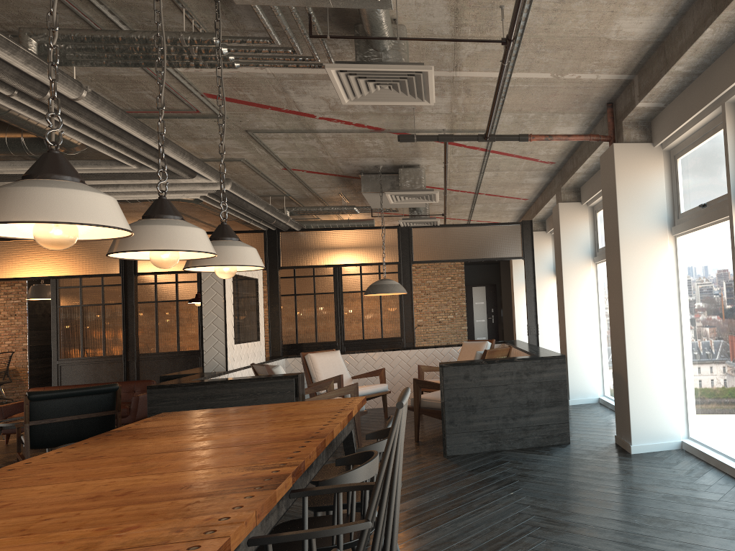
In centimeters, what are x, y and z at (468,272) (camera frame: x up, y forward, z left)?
(10, 1693, -277)

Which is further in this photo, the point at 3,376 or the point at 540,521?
the point at 3,376

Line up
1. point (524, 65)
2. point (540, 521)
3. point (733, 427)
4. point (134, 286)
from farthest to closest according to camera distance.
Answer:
point (134, 286)
point (524, 65)
point (733, 427)
point (540, 521)

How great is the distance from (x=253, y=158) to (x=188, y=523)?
596 cm

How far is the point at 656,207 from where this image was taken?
4.73 meters

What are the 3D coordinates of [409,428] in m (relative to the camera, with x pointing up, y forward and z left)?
(-1.75, 7.02, -0.48)

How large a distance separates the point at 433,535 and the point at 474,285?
44.9ft

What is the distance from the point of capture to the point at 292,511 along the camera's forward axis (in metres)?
4.37

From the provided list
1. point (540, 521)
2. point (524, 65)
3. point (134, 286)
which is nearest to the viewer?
point (540, 521)

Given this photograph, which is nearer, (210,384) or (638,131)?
(638,131)

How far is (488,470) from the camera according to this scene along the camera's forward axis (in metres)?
4.74

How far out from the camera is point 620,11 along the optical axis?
11.4 ft

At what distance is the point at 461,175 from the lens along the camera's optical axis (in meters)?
7.92

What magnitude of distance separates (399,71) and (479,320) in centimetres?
1355

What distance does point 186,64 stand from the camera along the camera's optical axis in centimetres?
420

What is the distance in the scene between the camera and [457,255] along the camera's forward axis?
9.69m

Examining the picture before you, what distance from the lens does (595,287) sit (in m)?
7.47

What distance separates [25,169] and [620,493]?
562cm

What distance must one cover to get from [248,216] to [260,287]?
1.13 metres

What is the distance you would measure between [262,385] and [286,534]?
4002mm

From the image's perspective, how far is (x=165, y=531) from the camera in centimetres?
161

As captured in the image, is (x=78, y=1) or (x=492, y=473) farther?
(x=492, y=473)

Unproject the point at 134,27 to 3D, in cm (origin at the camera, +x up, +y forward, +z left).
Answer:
(149, 422, 133)
